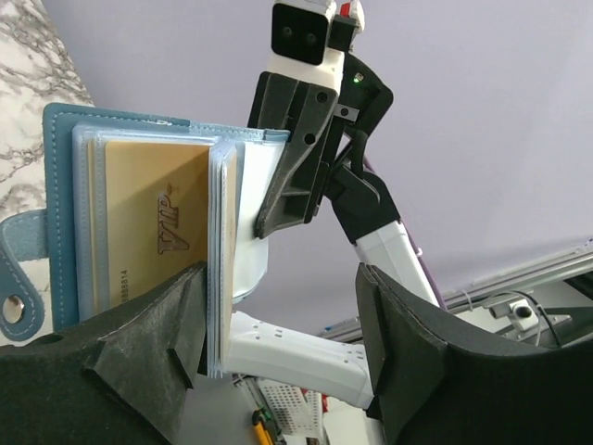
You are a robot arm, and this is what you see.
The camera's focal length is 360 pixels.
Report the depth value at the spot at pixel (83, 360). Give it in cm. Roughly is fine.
The spot at pixel (83, 360) sits about 6 centimetres away.
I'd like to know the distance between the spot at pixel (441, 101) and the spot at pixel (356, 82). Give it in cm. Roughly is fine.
Estimated: 37 centimetres.
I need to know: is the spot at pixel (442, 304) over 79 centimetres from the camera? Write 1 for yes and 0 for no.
0
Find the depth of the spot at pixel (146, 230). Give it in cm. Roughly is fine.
Looks like 15 centimetres.
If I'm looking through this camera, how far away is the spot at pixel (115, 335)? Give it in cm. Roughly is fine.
Depth: 8 centimetres.
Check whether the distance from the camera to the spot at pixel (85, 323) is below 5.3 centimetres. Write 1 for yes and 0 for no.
0
